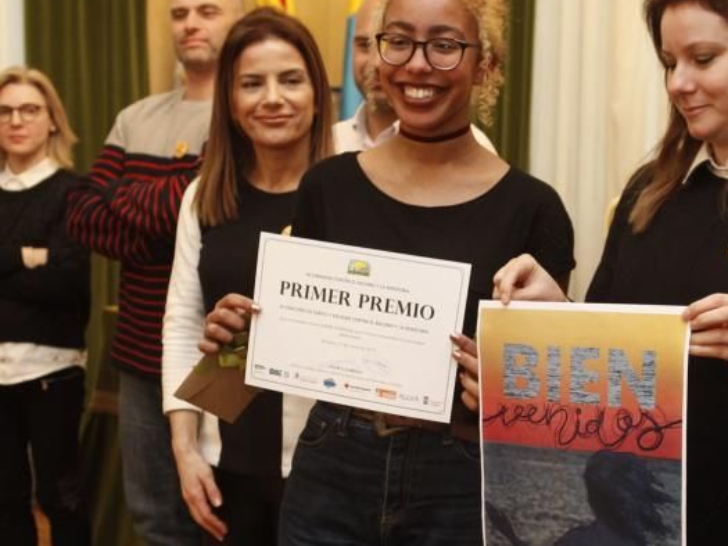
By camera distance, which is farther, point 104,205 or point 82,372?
point 82,372

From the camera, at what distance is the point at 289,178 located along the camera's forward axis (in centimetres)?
218

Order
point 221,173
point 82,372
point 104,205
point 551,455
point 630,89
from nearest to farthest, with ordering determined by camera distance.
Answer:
1. point 551,455
2. point 221,173
3. point 104,205
4. point 82,372
5. point 630,89

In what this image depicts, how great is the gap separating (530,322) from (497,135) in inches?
145

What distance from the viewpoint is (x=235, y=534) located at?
7.12 ft

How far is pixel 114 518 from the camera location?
3.66m

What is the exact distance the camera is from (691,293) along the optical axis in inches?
55.5

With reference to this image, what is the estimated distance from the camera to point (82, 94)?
5235 mm

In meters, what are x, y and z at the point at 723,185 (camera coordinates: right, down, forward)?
(0.44, -0.11, 1.45)

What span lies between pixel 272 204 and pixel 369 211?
556mm

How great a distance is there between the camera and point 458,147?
164cm

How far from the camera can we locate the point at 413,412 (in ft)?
4.90

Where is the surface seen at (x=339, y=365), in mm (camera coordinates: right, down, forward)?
(-32, 120, 1556)

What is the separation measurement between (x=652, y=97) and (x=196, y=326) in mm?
2808

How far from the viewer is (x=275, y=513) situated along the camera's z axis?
2.15 metres

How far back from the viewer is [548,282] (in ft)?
4.87

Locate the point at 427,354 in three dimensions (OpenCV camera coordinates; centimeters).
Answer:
(8, 10, 149)

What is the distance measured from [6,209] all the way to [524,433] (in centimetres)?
241

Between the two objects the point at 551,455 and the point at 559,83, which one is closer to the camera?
the point at 551,455

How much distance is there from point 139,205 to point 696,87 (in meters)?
1.69

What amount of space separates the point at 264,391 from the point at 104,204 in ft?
3.40

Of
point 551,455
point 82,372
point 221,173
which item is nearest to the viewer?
point 551,455

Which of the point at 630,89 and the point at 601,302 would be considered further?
the point at 630,89
